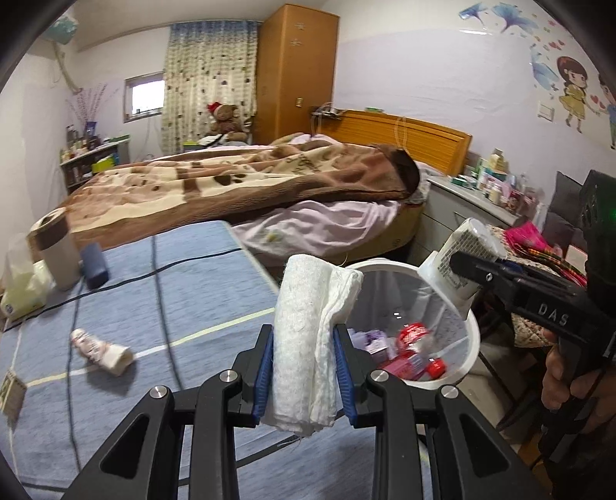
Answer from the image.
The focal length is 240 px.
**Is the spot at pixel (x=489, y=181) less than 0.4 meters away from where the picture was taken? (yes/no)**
No.

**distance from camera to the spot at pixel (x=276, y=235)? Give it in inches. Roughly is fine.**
25

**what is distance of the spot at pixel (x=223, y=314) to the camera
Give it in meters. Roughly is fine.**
0.28

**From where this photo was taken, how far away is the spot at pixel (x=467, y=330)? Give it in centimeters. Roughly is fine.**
28

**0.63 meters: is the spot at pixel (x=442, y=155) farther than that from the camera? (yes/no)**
Yes.

